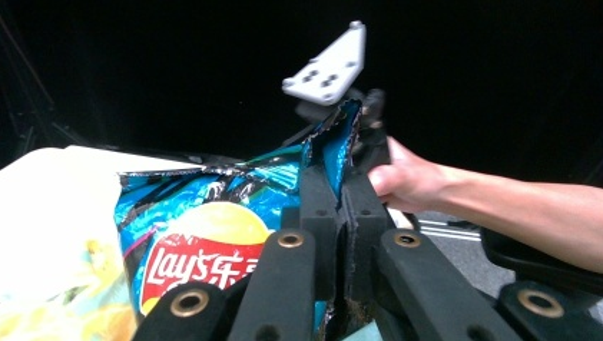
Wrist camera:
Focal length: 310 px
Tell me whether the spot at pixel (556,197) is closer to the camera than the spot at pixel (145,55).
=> yes
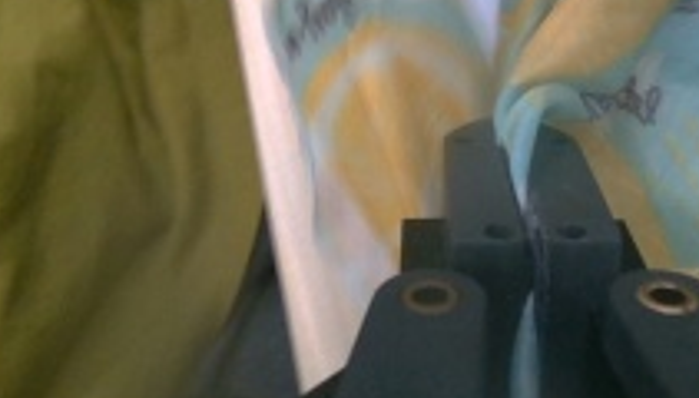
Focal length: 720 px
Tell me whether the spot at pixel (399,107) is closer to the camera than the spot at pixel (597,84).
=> no
